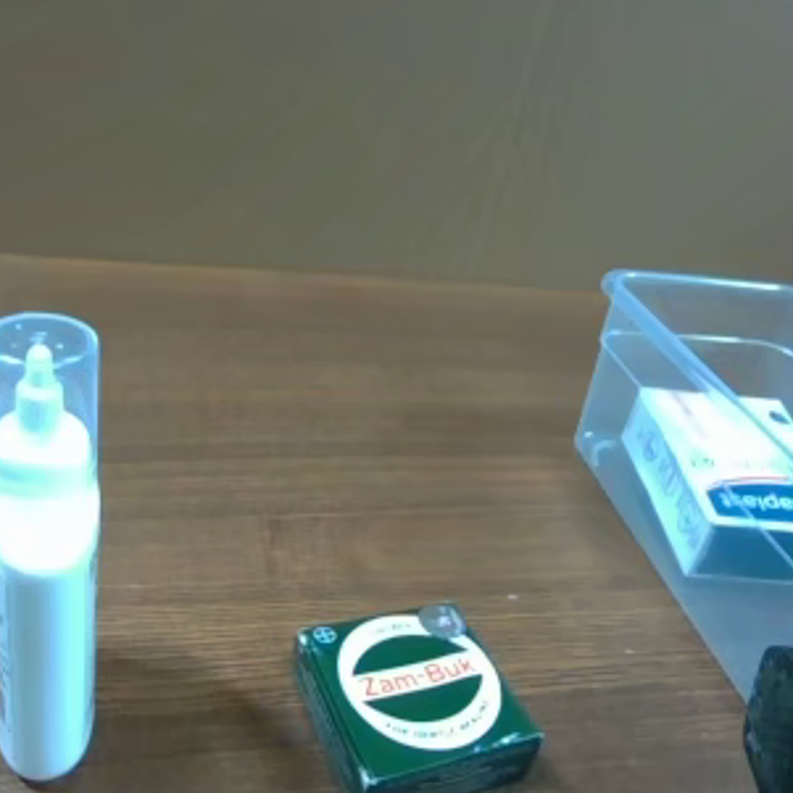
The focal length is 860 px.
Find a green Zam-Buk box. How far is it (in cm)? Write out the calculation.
Location: (430, 738)
Edges: (318, 732), (502, 677)
Size in pixels = sqrt((502 - 318)^2 + (732 - 677)^2) = 192 px
True size ≈ 6.5 cm
Depth = focal length * true size / size in pixels = 860 * 6.5 / 192 = 29.1 cm
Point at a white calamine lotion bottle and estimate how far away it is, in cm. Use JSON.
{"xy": [38, 349], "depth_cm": 20.6}
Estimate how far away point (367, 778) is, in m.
0.26
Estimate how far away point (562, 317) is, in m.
0.63
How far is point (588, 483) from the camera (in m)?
0.45
